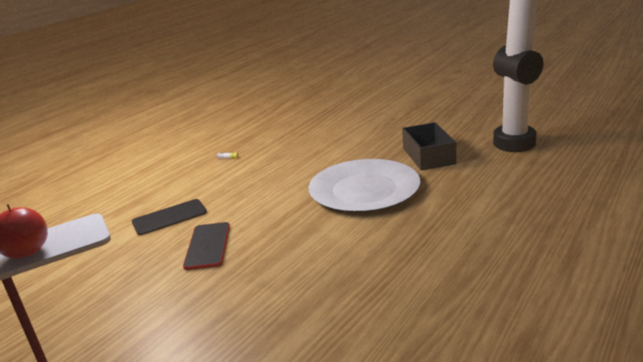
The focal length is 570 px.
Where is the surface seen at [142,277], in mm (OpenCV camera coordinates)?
(-309, 167, 991)

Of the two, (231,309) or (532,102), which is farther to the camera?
(532,102)

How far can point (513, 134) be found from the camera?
126.9cm

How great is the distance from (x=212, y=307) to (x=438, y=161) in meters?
0.59

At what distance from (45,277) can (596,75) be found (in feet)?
4.99

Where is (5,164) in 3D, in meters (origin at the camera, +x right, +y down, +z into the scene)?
(-0.848, -0.043, 1.540)

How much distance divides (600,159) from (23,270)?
3.534 feet

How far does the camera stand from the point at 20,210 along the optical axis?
0.67 meters

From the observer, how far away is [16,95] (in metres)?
2.17

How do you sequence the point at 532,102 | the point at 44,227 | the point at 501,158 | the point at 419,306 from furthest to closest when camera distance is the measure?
the point at 532,102
the point at 501,158
the point at 419,306
the point at 44,227

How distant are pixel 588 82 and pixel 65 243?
1447mm

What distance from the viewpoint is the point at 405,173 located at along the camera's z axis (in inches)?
47.56

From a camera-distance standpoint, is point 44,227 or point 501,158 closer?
point 44,227

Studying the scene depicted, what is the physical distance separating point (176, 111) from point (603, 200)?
124.1cm

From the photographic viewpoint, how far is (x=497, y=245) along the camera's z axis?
96.2 cm

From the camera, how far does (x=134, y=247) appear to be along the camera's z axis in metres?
1.08

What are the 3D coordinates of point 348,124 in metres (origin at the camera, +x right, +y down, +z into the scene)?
(0.072, -0.150, 1.530)

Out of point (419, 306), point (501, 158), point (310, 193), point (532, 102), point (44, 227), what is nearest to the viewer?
point (44, 227)

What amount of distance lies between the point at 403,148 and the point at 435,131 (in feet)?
0.28

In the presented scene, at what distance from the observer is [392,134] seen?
56.51 inches

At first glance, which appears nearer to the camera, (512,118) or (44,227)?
(44,227)

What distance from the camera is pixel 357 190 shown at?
1181 mm

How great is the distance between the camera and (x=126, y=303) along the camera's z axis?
0.93 metres
